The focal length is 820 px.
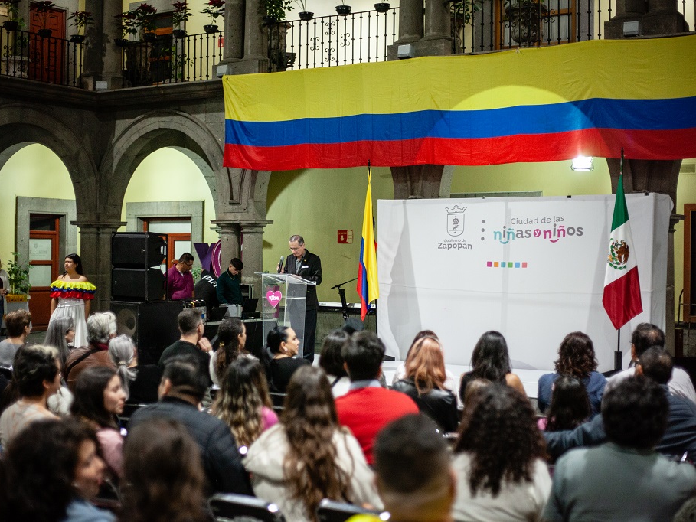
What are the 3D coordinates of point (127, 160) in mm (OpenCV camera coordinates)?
(-3323, -1518, 12427)

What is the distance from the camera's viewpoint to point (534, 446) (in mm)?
2635

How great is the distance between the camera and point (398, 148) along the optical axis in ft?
30.9

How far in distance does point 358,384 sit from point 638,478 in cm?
131

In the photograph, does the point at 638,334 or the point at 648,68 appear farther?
the point at 648,68

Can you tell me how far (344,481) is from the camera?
9.27ft

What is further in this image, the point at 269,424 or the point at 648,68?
the point at 648,68

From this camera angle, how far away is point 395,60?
9.96 m

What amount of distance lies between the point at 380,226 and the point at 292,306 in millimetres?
1516

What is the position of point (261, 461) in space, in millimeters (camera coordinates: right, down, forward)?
(-305, 708, 2902)

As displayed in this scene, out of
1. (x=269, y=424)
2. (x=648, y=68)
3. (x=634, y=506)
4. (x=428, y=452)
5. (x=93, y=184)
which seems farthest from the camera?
(x=93, y=184)

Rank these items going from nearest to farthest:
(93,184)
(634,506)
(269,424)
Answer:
(634,506)
(269,424)
(93,184)

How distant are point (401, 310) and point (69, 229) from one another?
8.51 m

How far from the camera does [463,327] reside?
346 inches

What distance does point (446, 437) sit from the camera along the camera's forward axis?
12.6ft

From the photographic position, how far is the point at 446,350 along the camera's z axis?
8.88 metres

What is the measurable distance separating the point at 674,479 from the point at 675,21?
733cm

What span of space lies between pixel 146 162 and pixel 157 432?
1402cm

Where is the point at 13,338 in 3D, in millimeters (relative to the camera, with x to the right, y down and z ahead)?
(-2321, 539, 5725)

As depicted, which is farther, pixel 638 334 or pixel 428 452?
pixel 638 334

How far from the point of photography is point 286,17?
13.0 m

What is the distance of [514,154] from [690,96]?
1792 millimetres

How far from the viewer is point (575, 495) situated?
2.56 metres
